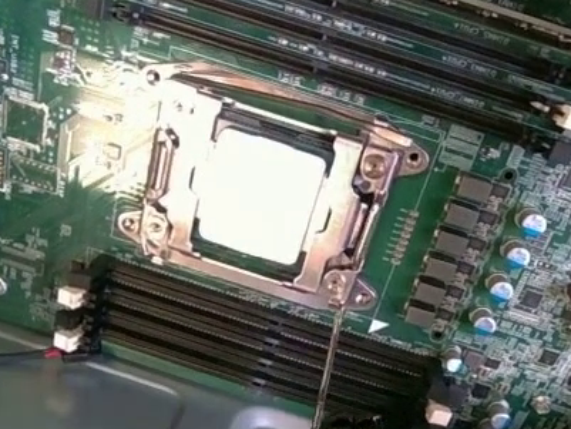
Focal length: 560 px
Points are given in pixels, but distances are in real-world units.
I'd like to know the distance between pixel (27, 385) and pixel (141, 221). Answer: Roughly 7.8 centimeters in a straight line.
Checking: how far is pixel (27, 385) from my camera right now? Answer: The camera is 21.4 centimeters from pixel (27, 385).
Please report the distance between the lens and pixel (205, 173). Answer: Around 19.9 centimeters.
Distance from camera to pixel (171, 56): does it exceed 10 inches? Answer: no
